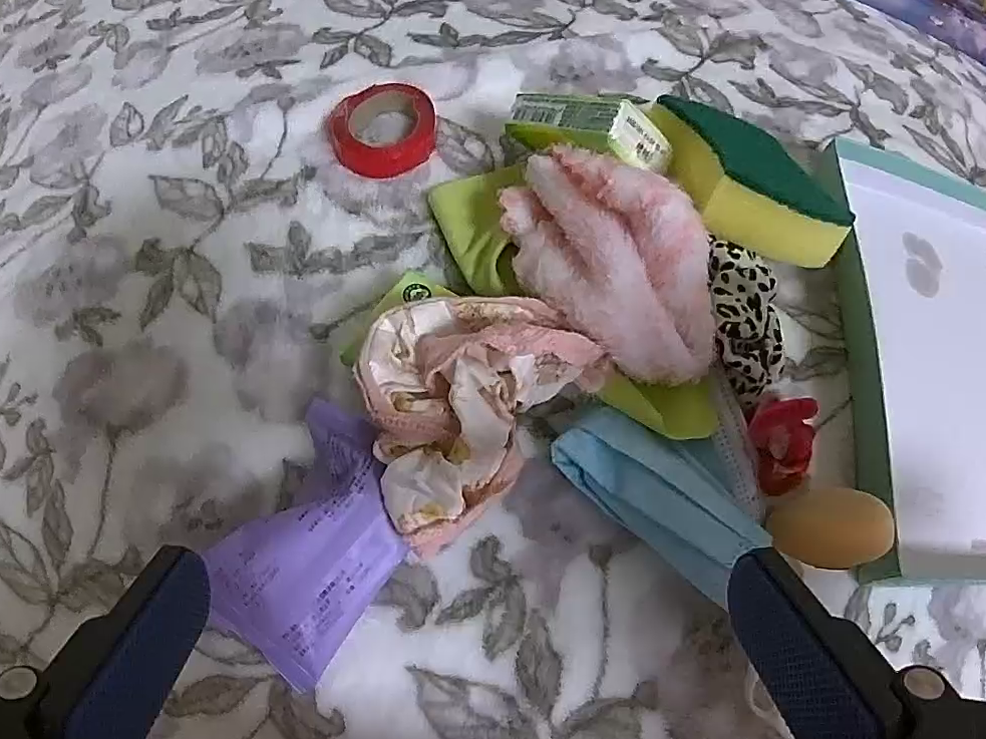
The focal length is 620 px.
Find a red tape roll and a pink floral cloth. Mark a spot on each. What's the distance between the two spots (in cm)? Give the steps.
Red tape roll: pixel (369, 159), depth ≈ 28.8 cm
Pink floral cloth: pixel (447, 372), depth ≈ 19.3 cm
Gap in the image plane ≈ 11.3 cm
Depth gap = 28.8 - 19.3 = 9.5 cm
Distance = sqrt(gap in the image plane^2 + depth gap^2) = sqrt(11.3^2 + 9.5^2) = 14.8 cm
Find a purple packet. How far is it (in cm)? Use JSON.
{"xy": [297, 576], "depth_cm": 19.5}
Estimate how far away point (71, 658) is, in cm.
6.8
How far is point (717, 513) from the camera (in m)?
0.198
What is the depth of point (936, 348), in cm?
25.7
